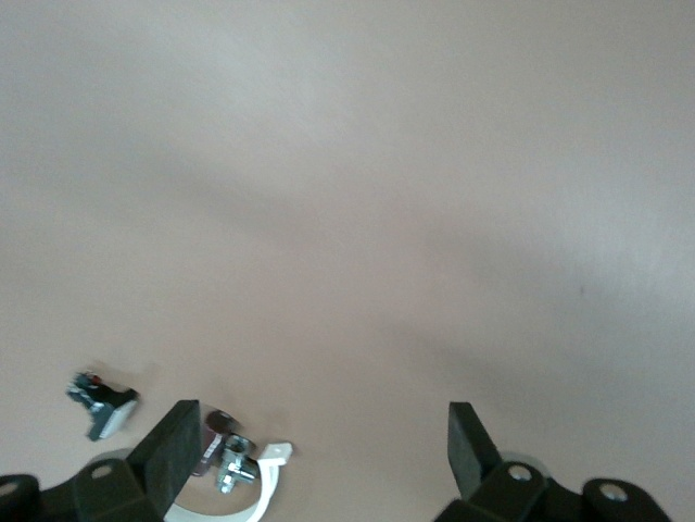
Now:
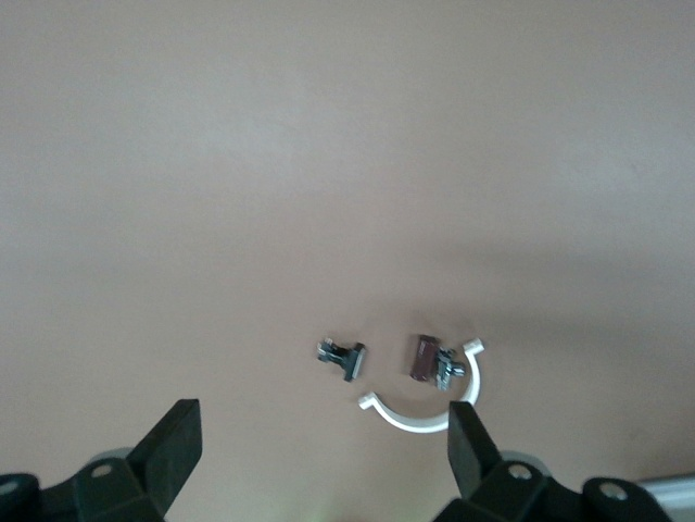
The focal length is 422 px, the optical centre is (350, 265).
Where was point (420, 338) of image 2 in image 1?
[210, 416]
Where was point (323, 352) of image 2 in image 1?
[73, 388]
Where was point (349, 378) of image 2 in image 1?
[94, 436]
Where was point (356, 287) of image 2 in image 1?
[144, 316]
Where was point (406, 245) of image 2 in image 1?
[226, 283]
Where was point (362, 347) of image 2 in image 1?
[133, 397]
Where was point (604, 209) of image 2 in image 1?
[520, 333]
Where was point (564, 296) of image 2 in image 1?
[424, 429]
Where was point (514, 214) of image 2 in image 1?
[389, 295]
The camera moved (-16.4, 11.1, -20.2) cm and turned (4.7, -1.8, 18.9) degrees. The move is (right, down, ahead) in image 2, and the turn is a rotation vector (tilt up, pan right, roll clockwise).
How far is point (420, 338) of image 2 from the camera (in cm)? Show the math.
Same point in image 1: (210, 416)
Lens distortion: small
Without the rotation = (210, 416) rotated by (-4.7, 1.8, -18.9) degrees = (283, 491)
Disparity in y = 491 − 338 = 153 px
Pixels from centre = 491 − 265 = 226 px
Depth = (focal length × move down − pixels from centre × move ahead) / disparity = (422 × 11.1 − 226 × (-20.2)) / 153 = (4684.2 − (-4565.2)) / 153 = 9249.4 / 153 = 60.5 cm
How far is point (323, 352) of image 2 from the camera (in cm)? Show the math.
Same point in image 1: (73, 388)
Lens distortion: small
Without the rotation = (73, 388) rotated by (-4.7, 1.8, -18.9) degrees = (143, 507)
Disparity in x = 143 − 323 = -180 px
Pixels from centre = 143 − 350 = -207 px
Depth = (focal length × move right − pixels from centre × move ahead) / disparity = (422 × (-16.4) − (-207) × (-20.2)) / (-180) = (-6920.8 − 4181.4) / (-180) = -11102.2 / (-180) = 61.7 cm
